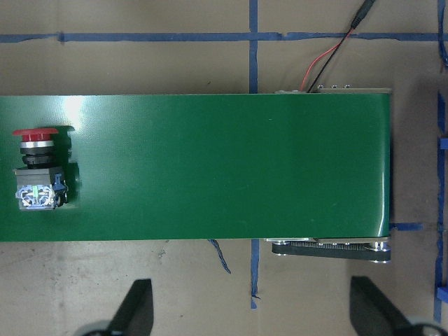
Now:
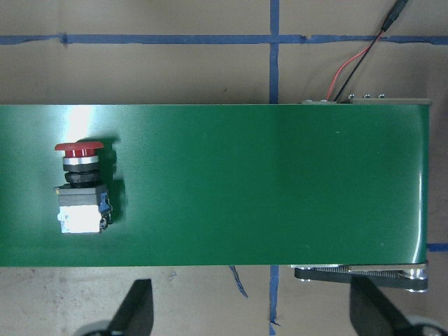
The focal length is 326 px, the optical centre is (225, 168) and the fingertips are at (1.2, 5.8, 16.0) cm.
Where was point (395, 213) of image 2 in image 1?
[361, 192]
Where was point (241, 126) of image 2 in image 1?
[218, 114]
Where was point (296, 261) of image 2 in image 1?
[269, 234]
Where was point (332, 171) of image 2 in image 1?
[302, 154]
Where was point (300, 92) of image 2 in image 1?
[278, 84]
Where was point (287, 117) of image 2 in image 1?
[260, 106]
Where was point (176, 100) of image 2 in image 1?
[163, 91]
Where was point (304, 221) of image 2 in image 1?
[277, 198]
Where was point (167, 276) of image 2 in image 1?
[157, 254]
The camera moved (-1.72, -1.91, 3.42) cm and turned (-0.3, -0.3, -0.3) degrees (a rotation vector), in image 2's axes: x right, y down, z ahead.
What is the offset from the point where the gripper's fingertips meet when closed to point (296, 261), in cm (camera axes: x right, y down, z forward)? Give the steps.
Match in image 1: (269, 234)
Lens distortion: small
With the camera's turn undone = (269, 234) rotated by (0.3, 0.3, 0.3) degrees = (270, 233)
Shift in y = 233 - 261 = -28 px
Pixels from centre = 233 - 168 = 65 px
Depth = (focal length * move down - pixels from centre * move ahead) / shift = (326 * (-1.91) - 65 * 3.42) / (-28) = (-622.66 - 222.3) / (-28) = -844.96 / (-28) = 30.2 cm
Right of the camera = (x - centre x) * depth / focal length = (296 - 225) * 30.2 / 326 = 6.6 cm
Down from the camera = (y - centre y) * depth / focal length = (261 - 168) * 30.2 / 326 = 8.6 cm
Offset = (right, down, depth) - fingertips = (6.6, 8.6, 30.2) - (1.2, 5.8, 16.0) = (5.4, 2.8, 14.2) cm
If I closed now, would that point be between the fingertips? no
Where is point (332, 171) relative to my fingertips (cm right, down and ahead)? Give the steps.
Match in image 1: (302, 154)
Lens distortion: small
With the camera's turn undone = (302, 154) rotated by (0.3, 0.3, 0.3) degrees = (304, 153)
Shift in x = 304 - 332 = -28 px
Pixels from centre = 304 - 225 = 79 px
Depth = (focal length * move right - pixels from centre * move ahead) / shift = (326 * (-1.72) - 79 * 3.42) / (-28) = (-560.72 - 270.18) / (-28) = -830.9 / (-28) = 29.7 cm
Right of the camera = (x - centre x) * depth / focal length = (332 - 225) * 29.7 / 326 = 9.7 cm
Down from the camera = (y - centre y) * depth / focal length = (171 - 168) * 29.7 / 326 = 0.3 cm
Offset = (right, down, depth) - fingertips = (9.7, 0.3, 29.7) - (1.2, 5.8, 16.0) = (8.5, -5.5, 13.7) cm
If I closed now, would that point be between the fingertips? no
